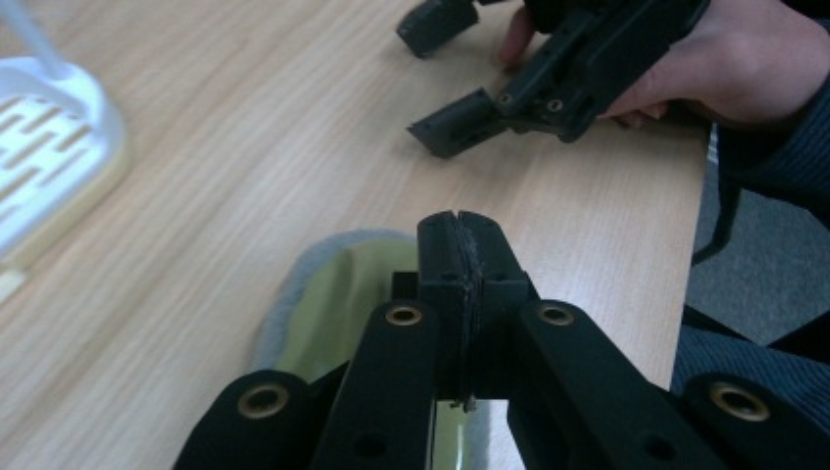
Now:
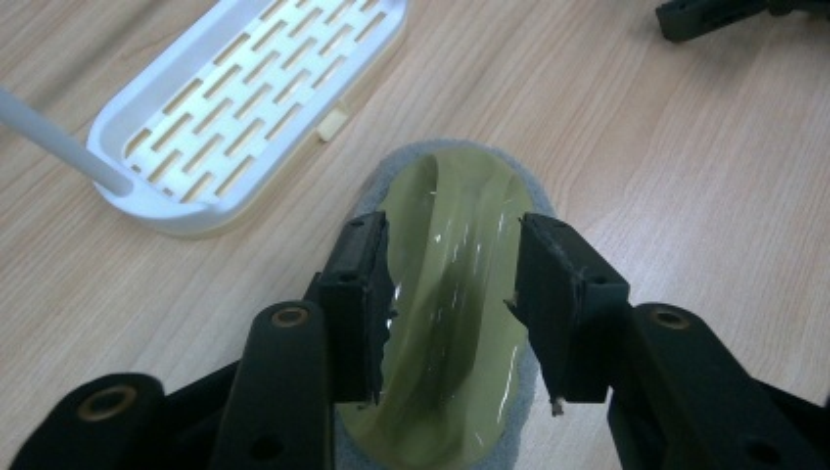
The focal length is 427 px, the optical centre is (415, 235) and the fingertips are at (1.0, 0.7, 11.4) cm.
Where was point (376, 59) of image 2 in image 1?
[71, 203]
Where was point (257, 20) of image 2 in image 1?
out of view
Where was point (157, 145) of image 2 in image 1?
out of view
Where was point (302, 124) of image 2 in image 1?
out of view
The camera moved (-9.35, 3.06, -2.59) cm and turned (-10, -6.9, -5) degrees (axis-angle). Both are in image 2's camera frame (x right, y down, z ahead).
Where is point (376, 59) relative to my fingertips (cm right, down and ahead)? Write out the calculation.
Match in image 1: (71, 203)
Lens distortion: small
Without the rotation = (71, 203) rotated by (10, 6.9, 5) degrees = (146, 106)
Parallax in x = 146 - 376 = -230 px
Pixels from centre = 146 - 415 = -269 px
Depth = (focal length * move right - pixels from centre * move ahead) / parallax = (427 * (-9.35) - (-269) * (-2.59)) / (-230) = (-3992.45 - 696.71) / (-230) = -4689.16 / (-230) = 20.4 cm
Right of the camera = (x - centre x) * depth / focal length = (376 - 415) * 20.4 / 427 = -1.9 cm
Down from the camera = (y - centre y) * depth / focal length = (59 - 235) * 20.4 / 427 = -8.4 cm
Offset = (right, down, depth) - fingertips = (-1.9, -8.4, 20.4) - (1.0, 0.7, 11.4) = (-2.9, -9.1, 9.0) cm
If I closed now, would that point be between the fingertips? no
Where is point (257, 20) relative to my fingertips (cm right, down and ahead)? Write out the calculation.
Match in image 1: out of view, so can't triangulate
Estimated depth: about 20.1 cm
Right of the camera = (x - centre x) * depth / focal length = (257 - 415) * 20.1 / 427 = -7.4 cm
Down from the camera = (y - centre y) * depth / focal length = (20 - 235) * 20.1 / 427 = -10.1 cm
Offset = (right, down, depth) - fingertips = (-7.4, -10.1, 20.1) - (1.0, 0.7, 11.4) = (-8.4, -10.8, 8.7) cm
If I closed now, would that point be between the fingertips? no
